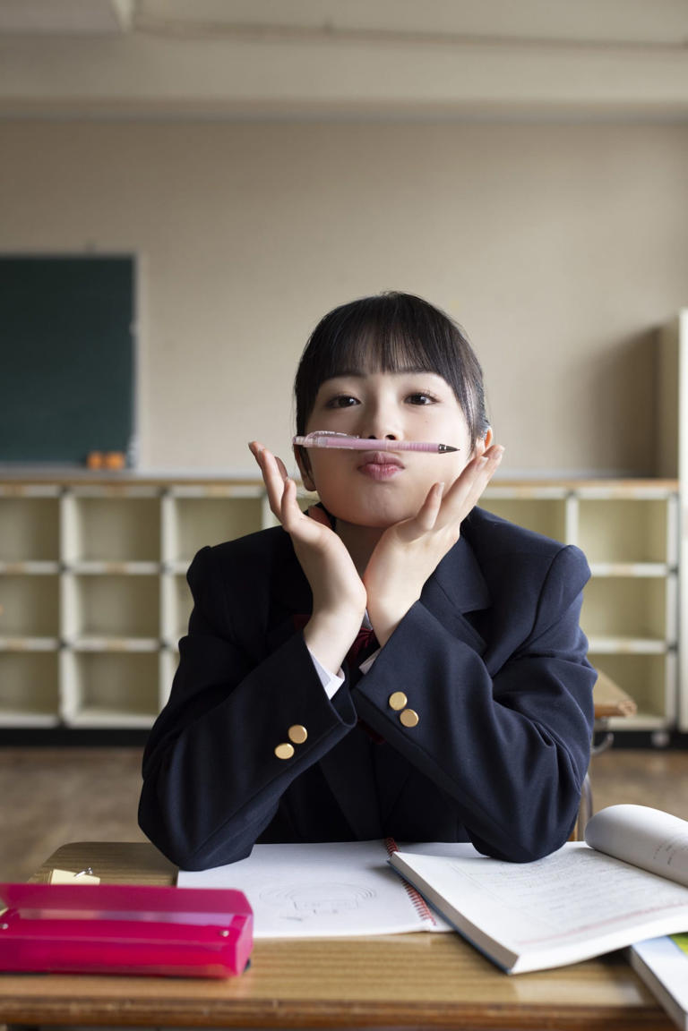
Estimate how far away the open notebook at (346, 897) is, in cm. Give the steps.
Endpoints: (177, 884), (478, 856)
Actual span ≈ 27.5 cm
Apparent span = sqrt((478 - 177)^2 + (884 - 856)^2) = 302 px
Focal length ≈ 930 px
Distance = focal length * actual span / apparent span = 930 * 27.5 / 302 = 84.7 cm
